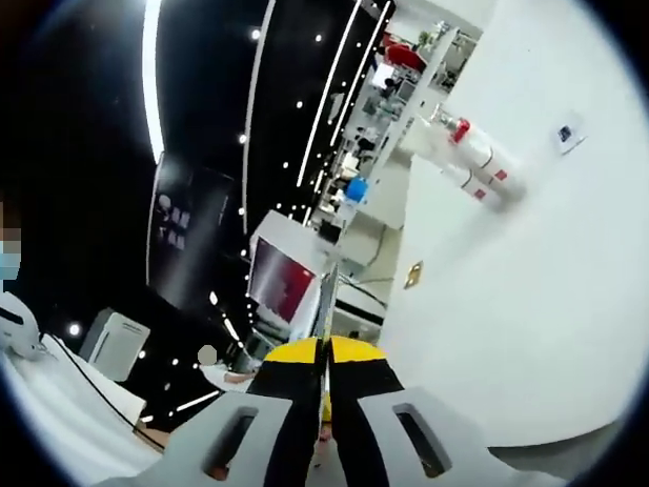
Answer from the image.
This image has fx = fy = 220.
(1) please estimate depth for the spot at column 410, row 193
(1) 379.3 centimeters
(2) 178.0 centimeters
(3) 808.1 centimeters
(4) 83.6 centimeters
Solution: (4) 83.6 centimeters
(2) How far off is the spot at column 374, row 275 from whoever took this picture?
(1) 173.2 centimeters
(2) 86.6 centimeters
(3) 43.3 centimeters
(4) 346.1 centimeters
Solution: (4) 346.1 centimeters
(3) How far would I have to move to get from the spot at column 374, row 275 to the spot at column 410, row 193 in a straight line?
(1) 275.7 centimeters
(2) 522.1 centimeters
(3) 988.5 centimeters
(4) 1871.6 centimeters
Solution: (1) 275.7 centimeters
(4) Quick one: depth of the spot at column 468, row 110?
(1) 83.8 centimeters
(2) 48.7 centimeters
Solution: (2) 48.7 centimeters
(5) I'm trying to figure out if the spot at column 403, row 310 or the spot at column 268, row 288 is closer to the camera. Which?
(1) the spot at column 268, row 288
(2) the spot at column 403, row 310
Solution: (2) the spot at column 403, row 310
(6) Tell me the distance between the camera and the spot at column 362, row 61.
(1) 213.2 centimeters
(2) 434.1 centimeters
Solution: (2) 434.1 centimeters
